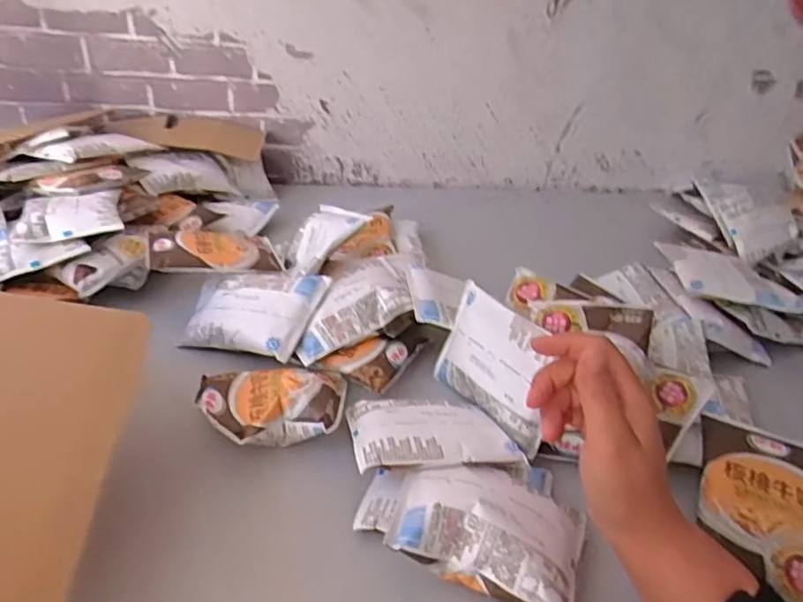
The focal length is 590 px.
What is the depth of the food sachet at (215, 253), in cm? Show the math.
Endpoints: (148, 250), (275, 251)
Real span ≈ 13.6 cm
Apparent span = √((275 − 148)² + (251 − 250)²) = 127 px
Distance from the camera = focal length × real span ÷ apparent span = 590 × 13.6 ÷ 127 = 63.2 cm
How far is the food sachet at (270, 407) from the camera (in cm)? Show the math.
Endpoints: (194, 401), (345, 401)
Real span ≈ 12.3 cm
Apparent span = 345 − 194 = 151 px
Distance from the camera = focal length × real span ÷ apparent span = 590 × 12.3 ÷ 151 = 48.1 cm
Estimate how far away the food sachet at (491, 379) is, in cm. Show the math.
Endpoints: (467, 281), (532, 458)
Real span ≈ 15.9 cm
Apparent span = √((532 − 467)² + (458 − 281)²) = 189 px
Distance from the camera = focal length × real span ÷ apparent span = 590 × 15.9 ÷ 189 = 49.6 cm
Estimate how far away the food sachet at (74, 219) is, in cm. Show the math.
Endpoints: (10, 232), (122, 221)
Real span ≈ 11.5 cm
Apparent span = √((122 − 10)² + (232 − 221)²) = 113 px
Distance from the camera = focal length × real span ÷ apparent span = 590 × 11.5 ÷ 113 = 60.0 cm
